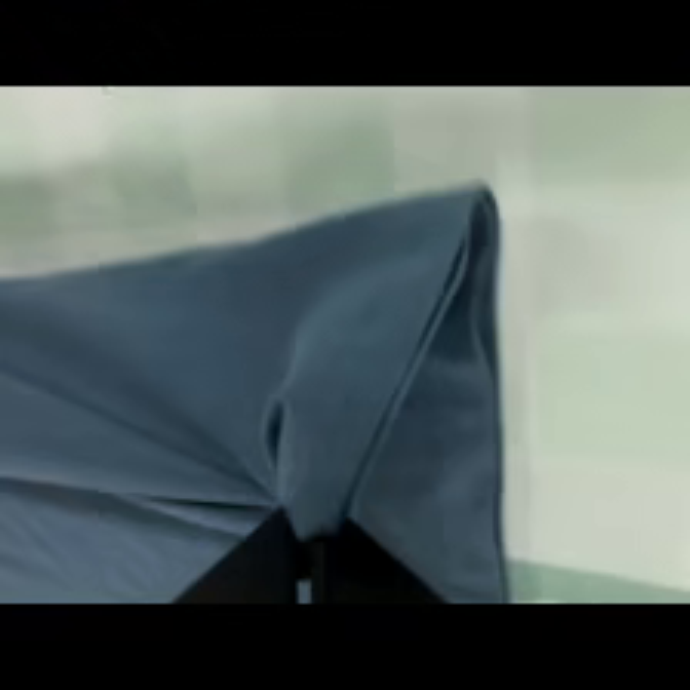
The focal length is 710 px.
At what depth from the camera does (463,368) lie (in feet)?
0.736

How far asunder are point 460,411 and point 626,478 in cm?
5.3

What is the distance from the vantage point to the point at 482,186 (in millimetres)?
206

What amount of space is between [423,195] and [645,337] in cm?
7.6

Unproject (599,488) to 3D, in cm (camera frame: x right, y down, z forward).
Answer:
(9.3, 3.3, 22.0)

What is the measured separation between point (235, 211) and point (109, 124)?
62mm

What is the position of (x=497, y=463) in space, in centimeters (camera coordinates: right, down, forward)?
(6.6, 2.7, 23.6)

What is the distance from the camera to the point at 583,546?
0.231 metres

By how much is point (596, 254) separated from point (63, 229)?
0.217m

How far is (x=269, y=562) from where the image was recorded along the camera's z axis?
14.8cm

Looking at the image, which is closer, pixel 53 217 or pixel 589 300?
pixel 589 300

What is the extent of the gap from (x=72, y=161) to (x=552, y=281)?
194 mm

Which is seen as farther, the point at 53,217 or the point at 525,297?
the point at 53,217

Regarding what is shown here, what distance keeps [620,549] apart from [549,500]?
25 mm

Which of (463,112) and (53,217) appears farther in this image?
(53,217)

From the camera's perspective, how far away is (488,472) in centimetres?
23.8

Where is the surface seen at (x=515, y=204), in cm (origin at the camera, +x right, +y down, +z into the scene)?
(6.2, -5.1, 20.2)

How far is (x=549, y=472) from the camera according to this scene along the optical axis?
0.228 meters

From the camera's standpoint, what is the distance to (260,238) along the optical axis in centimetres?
25.1

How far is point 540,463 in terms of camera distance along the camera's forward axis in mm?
228

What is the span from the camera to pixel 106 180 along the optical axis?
28.3 centimetres
